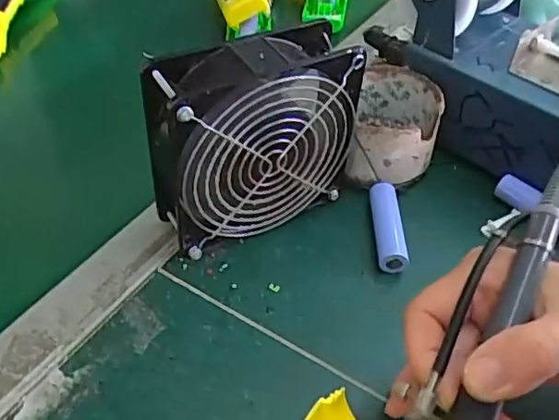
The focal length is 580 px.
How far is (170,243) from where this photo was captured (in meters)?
0.364

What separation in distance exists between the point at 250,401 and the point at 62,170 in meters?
0.381

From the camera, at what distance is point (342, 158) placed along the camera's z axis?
37.3 cm

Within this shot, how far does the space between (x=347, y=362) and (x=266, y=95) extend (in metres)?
0.149

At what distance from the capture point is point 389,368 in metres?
0.317

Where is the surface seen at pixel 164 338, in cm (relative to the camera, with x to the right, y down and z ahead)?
(-6.4, 7.0, 31.8)

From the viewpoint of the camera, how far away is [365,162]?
38.9 centimetres

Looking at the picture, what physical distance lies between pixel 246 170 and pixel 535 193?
0.673ft

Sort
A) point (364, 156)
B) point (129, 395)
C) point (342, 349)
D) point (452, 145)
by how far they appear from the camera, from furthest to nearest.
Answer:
point (452, 145), point (364, 156), point (342, 349), point (129, 395)

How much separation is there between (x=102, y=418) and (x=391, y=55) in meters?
0.322

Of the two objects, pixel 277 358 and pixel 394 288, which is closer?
pixel 277 358

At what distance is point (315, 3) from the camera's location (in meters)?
0.578

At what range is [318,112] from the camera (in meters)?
0.323

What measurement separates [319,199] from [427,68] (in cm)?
12.3

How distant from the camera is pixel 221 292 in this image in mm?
341

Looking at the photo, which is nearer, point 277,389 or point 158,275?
point 277,389

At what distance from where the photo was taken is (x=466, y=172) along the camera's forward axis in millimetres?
427

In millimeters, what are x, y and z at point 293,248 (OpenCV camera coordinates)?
(9, 25, 369)

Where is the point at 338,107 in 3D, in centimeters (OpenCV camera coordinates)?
(3.4, -5.9, 33.2)

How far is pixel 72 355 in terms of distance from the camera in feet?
1.006

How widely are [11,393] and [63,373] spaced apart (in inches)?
1.00

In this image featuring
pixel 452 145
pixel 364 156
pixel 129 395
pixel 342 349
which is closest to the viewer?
pixel 129 395

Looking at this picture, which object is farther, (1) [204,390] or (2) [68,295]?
(2) [68,295]
